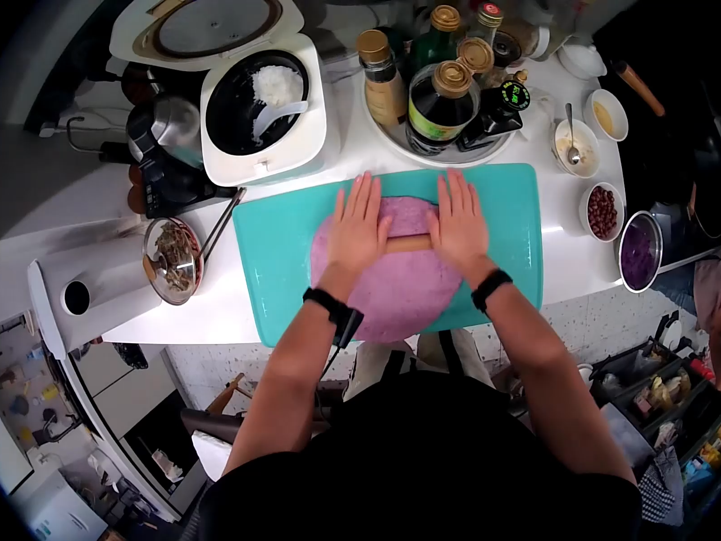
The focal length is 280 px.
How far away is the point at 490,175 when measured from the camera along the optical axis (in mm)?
428

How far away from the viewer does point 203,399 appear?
6.237 feet

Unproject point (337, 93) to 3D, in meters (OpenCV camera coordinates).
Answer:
(-0.043, -0.331, 0.442)

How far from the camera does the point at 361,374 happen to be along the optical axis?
68.2cm

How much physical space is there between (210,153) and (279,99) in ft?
0.48

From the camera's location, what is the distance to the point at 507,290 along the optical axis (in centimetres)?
37.0

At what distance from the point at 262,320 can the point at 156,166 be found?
38.5 cm

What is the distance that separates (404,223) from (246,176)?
27.5 cm

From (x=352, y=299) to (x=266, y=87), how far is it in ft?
1.36

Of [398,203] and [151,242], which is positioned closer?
[398,203]

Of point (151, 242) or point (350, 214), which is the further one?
point (151, 242)

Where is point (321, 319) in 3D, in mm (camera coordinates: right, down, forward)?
(-55, 68, 379)

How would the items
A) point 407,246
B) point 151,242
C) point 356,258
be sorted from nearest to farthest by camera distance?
point 356,258 < point 407,246 < point 151,242

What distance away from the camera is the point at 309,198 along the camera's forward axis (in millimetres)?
506

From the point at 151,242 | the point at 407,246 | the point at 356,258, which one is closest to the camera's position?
the point at 356,258

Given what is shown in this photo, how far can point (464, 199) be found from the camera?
16.53 inches

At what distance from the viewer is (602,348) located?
1.41 metres

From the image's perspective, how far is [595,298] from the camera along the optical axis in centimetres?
128.5

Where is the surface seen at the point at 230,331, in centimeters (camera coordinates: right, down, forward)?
(-89.5, 41.9, 173.6)

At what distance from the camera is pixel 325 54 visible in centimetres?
43.8

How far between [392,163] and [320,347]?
339 mm

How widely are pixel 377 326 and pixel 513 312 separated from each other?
257 millimetres
